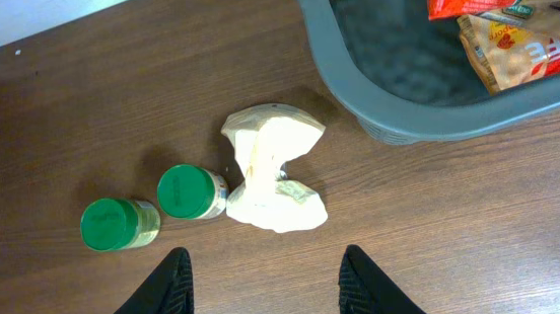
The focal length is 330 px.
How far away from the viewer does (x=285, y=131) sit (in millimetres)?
414

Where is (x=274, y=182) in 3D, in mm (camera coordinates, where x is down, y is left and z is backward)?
(32, 7, -410)

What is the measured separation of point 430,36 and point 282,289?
389 millimetres

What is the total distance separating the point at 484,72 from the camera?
37.9cm

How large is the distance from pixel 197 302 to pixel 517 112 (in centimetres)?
43.9

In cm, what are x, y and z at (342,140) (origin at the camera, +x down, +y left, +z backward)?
(-2.3, -8.7, -45.6)

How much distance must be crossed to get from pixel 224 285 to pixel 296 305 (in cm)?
10.2

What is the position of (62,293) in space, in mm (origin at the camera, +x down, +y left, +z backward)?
(207, 329, -503)

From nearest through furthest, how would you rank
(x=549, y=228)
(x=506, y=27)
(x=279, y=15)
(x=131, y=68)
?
(x=506, y=27) < (x=549, y=228) < (x=279, y=15) < (x=131, y=68)

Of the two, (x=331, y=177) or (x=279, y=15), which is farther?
(x=279, y=15)

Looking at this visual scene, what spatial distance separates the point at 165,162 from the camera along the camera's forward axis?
0.505 metres

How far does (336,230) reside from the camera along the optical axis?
43.7 centimetres

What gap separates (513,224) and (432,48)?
244 mm

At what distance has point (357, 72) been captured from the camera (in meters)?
0.183

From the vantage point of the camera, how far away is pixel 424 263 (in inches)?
16.11

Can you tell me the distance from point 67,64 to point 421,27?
1.915 ft

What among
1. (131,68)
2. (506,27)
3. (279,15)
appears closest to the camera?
(506,27)

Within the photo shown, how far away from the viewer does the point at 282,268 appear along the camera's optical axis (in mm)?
443

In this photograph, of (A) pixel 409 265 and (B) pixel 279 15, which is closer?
(A) pixel 409 265

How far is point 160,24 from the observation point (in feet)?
1.810

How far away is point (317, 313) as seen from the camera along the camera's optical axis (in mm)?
425

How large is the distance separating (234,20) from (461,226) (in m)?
0.443

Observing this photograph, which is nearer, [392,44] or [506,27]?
[506,27]
